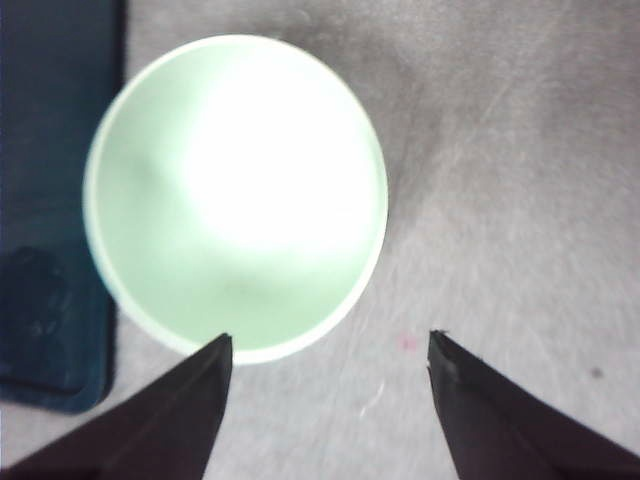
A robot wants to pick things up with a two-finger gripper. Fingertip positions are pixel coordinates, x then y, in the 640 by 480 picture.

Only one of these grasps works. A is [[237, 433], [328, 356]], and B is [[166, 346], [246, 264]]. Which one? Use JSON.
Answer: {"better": "B", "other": "finger_hits_object"}

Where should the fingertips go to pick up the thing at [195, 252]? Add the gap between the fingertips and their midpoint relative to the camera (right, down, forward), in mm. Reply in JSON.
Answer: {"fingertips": [[272, 249], [280, 376]], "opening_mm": 64, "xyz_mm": [-26, 37, 225]}

